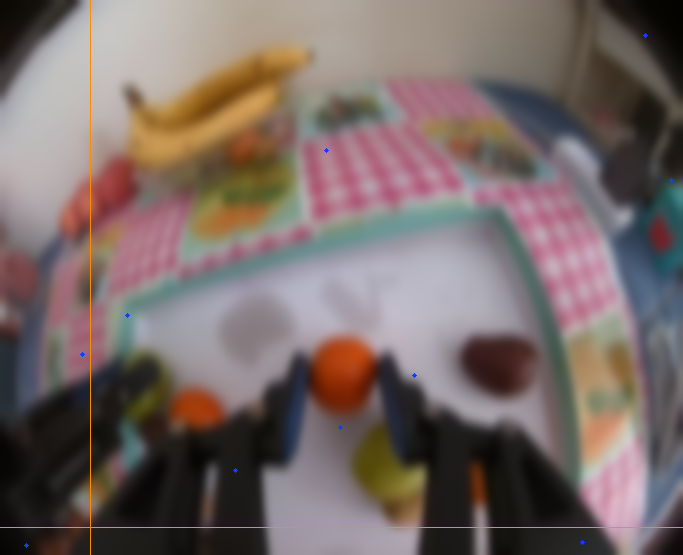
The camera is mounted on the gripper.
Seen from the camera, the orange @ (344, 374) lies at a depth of 10.6 centimetres.
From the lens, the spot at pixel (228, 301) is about 17.4 centimetres away.
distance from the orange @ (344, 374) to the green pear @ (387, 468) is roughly 4.7 centimetres
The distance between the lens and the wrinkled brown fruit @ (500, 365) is 10.9 centimetres.
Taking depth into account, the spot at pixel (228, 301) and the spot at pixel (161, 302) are 5.9 centimetres apart.
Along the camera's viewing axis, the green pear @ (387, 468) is 9.3 centimetres out.
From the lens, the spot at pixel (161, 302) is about 16.9 centimetres away.
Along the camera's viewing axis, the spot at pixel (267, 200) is 20.4 centimetres out.
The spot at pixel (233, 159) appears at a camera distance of 22.6 centimetres.
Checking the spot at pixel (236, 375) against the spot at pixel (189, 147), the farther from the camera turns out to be the spot at pixel (189, 147).
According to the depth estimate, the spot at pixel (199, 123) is 18.7 centimetres from the camera.
